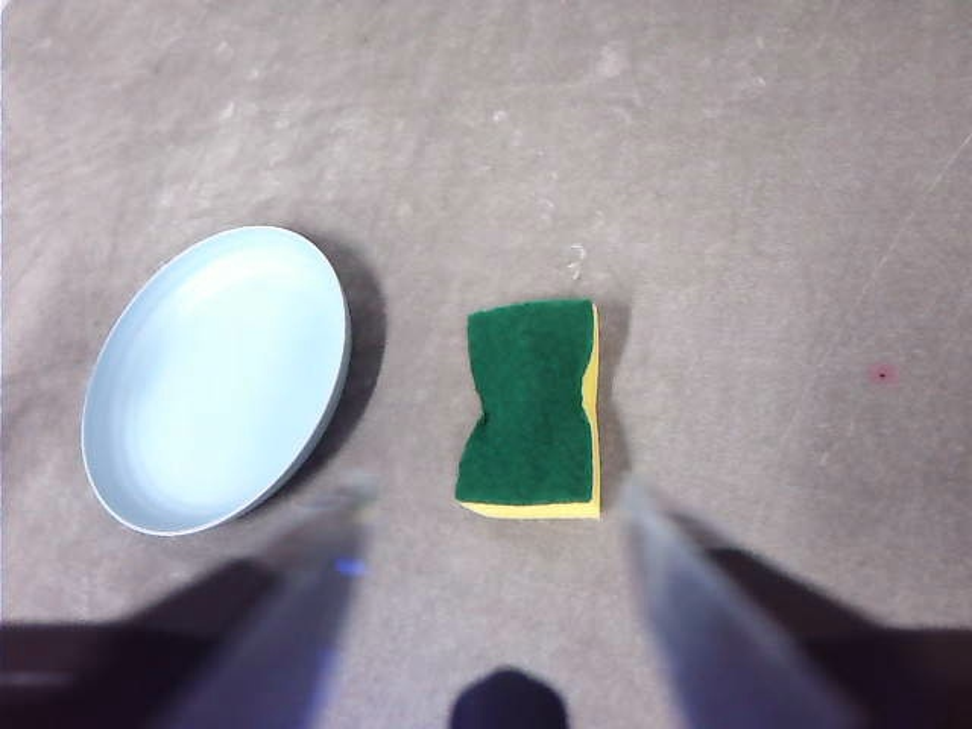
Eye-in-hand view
Question: For someone facing the lens head-on, which arm, right or left, would have to reach across their body to touch the plate @ (217,378)?
Answer: Left.

Question: Which half of the photo could you skip when looking for the plate @ (217,378), left or right?
Answer: Right.

